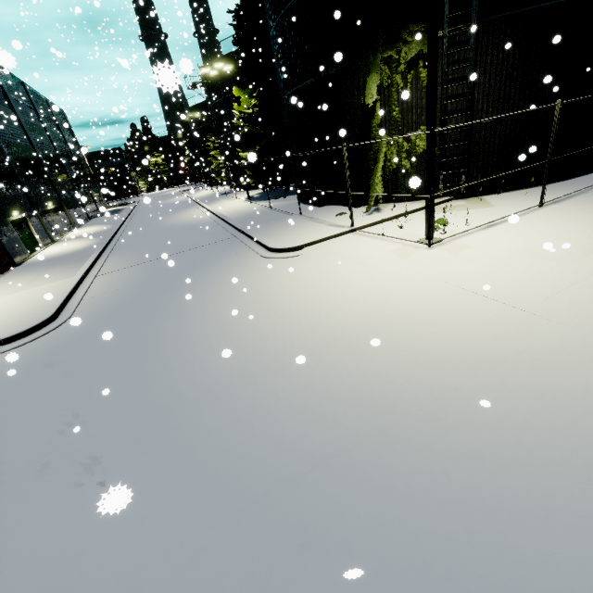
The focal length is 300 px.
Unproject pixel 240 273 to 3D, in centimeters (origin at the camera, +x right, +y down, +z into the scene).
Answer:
(-192, -78, 1016)

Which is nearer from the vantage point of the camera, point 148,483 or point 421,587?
point 421,587

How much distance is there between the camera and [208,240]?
51.3 ft

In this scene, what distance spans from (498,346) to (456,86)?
11.4m

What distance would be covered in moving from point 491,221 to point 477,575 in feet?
31.9

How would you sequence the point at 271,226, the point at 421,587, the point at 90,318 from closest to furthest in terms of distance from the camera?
the point at 421,587, the point at 90,318, the point at 271,226

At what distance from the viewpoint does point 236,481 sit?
3.61 metres

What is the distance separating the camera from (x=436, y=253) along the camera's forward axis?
27.4 feet

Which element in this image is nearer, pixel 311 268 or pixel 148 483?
pixel 148 483

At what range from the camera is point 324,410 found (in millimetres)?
4320

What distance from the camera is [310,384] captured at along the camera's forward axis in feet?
15.9

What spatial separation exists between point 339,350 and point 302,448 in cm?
204

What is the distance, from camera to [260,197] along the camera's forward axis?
26.3m

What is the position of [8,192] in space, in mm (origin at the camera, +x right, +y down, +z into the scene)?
(-20574, -7454, 21203)

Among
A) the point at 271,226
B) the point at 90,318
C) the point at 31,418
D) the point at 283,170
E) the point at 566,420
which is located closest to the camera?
the point at 566,420

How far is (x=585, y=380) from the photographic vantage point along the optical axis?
3959 millimetres

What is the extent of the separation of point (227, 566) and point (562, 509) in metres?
3.23

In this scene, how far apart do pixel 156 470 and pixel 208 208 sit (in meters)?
23.5

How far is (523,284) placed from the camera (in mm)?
6309

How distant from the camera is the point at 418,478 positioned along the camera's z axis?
326 centimetres

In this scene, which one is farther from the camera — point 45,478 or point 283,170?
point 283,170

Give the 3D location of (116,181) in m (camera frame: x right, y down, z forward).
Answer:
(-43.53, -27.87, 71.62)

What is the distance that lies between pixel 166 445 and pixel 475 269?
7.56 meters
